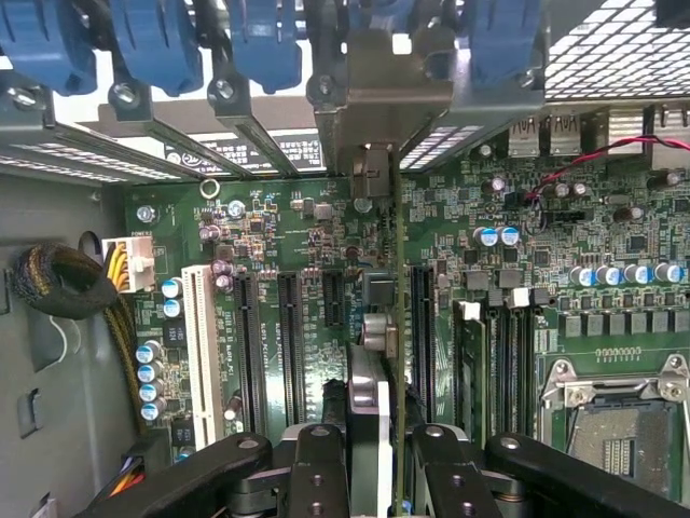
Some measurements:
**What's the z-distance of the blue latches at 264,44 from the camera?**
The depth is 7.3 cm.

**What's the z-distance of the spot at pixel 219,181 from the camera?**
The depth is 19.4 cm.

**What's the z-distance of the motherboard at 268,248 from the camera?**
The depth is 19.6 cm.

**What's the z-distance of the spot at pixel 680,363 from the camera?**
The depth is 20.3 cm.

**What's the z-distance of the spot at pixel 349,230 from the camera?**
The depth is 19.6 cm.

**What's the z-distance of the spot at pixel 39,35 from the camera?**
The depth is 7.1 cm.

